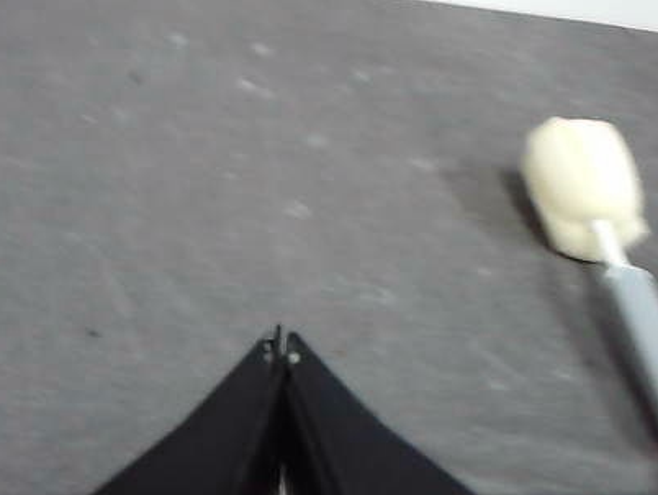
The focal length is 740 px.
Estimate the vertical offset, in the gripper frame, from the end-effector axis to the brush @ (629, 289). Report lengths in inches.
3.4 in down
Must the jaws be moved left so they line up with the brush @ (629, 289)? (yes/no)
No
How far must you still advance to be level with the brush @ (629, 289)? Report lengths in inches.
7.9 in
